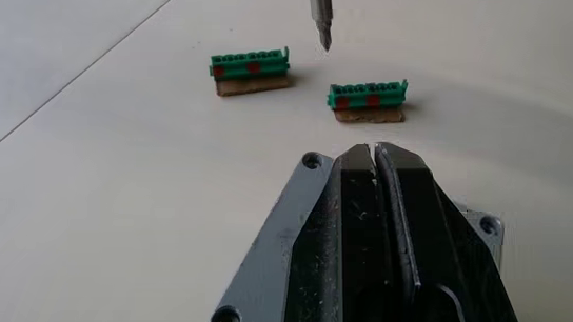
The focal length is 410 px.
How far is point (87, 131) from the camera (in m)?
0.210
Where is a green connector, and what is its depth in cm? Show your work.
Pixel: (267, 63)
Edges: (209, 70), (288, 60)
Size in pixels = sqrt((288 - 209)**2 + (70 - 60)**2) = 80 px
Actual size ~ 4.6 cm
Depth = focal length * actual size / size in pixels = 410 * 4.6 / 80 = 23.6 cm
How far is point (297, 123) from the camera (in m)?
0.235
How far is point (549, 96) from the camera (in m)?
0.282
